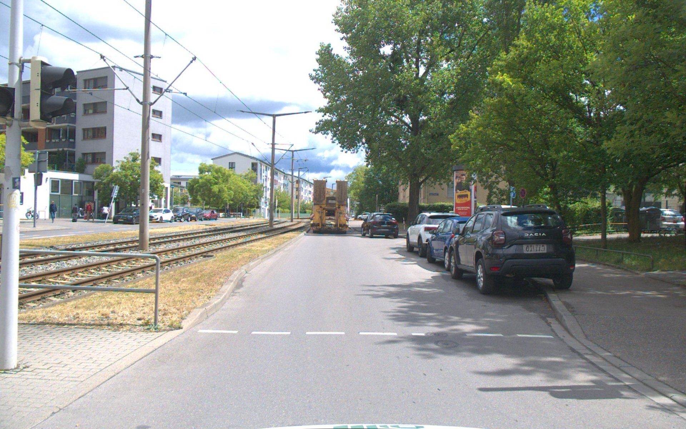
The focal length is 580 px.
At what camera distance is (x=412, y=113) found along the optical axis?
41760 millimetres

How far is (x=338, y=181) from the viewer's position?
38.2m

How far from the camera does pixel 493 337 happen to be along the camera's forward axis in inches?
290

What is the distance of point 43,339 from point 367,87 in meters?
37.4

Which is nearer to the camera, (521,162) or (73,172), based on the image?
(521,162)

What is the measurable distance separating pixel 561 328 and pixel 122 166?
53.9 metres

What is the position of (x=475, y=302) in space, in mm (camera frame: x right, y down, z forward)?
(2268, 1552, 10308)

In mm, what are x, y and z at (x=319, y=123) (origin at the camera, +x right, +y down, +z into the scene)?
(-2218, -6367, 44086)

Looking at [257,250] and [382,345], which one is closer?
[382,345]

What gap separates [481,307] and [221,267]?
7370 millimetres

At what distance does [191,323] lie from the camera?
25.4 feet

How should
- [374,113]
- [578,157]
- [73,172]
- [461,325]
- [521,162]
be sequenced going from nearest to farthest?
1. [461,325]
2. [578,157]
3. [521,162]
4. [374,113]
5. [73,172]

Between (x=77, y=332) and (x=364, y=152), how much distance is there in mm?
39098

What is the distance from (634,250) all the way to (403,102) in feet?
97.9

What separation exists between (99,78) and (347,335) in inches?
2704

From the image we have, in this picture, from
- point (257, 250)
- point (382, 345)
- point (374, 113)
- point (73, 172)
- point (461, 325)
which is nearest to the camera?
point (382, 345)

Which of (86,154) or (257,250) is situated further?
(86,154)

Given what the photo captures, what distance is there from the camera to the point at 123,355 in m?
6.15

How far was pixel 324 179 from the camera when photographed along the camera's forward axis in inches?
1502

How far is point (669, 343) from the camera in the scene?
6.88 metres

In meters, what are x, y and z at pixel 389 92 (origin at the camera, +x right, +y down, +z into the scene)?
(2.99, -8.16, 41.78)

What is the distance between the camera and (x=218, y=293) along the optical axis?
1033 centimetres

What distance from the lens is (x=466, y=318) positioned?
28.4 ft
